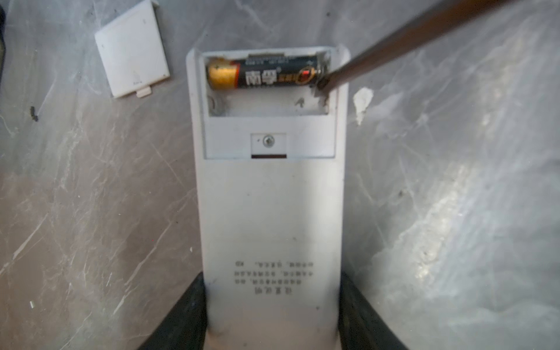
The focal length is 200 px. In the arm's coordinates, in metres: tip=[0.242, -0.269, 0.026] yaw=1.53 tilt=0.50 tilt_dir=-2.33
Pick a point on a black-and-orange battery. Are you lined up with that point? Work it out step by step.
Black-and-orange battery: pixel (271, 71)
Going straight down, the gripper lands at: (271, 284)
Gap right in the image ≈ 0.003 m
Gap up in the image ≈ 0.087 m
Image right, in the arm's axes = (cos(yaw), sin(yaw)) = (cos(1.53), sin(1.53)) = (0.041, 0.999)
Image up, in the arm's axes = (-sin(yaw), cos(yaw)) = (-0.999, 0.041)
Move = gap right × image right + gap up × image up = 0.003 × (0.041, 0.999) + 0.087 × (-0.999, 0.041) = (-0.087, 0.007) m
Target = tip + move = (0.242, -0.269) + (-0.087, 0.007) = (0.155, -0.262) m
Distance to move = √((-0.087)² + 0.007²) = 0.087 m
Lined up (within 0.02 m)? 0.087 ≥ 0.02, so no
